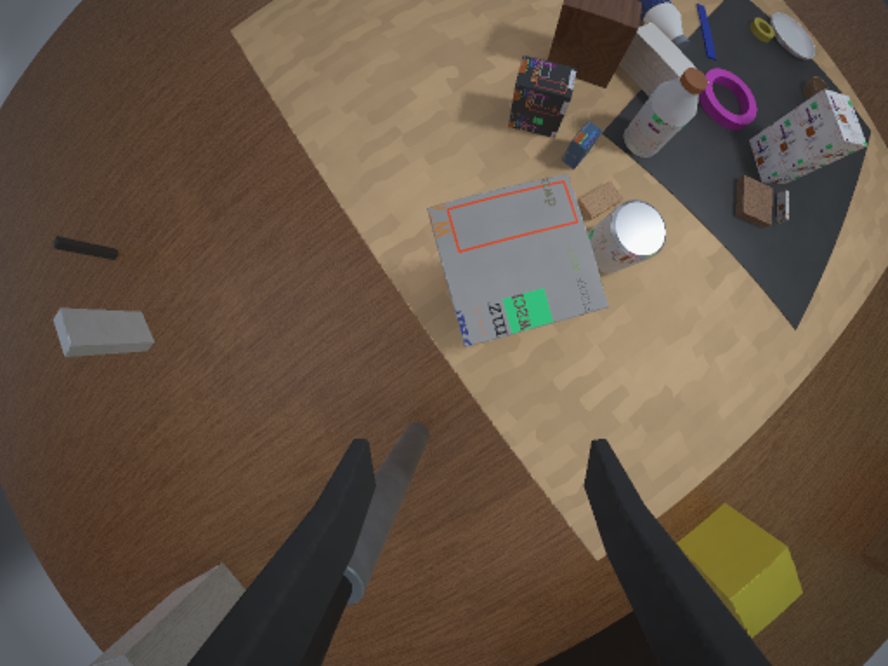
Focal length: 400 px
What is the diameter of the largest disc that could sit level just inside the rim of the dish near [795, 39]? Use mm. 121
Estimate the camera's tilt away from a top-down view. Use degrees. 5
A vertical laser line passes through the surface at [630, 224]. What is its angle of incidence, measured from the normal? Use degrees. 0
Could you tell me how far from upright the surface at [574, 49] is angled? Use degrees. 0
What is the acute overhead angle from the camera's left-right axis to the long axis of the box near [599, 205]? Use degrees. 33
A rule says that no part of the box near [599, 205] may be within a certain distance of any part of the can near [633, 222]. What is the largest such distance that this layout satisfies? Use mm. 11
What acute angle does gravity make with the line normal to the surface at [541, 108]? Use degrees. 90
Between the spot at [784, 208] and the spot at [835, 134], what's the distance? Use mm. 174
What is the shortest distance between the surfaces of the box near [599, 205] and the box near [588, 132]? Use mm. 41
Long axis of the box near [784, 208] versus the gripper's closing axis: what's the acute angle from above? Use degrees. 78
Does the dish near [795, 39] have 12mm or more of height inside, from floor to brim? yes
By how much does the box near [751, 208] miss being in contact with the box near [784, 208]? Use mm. 28
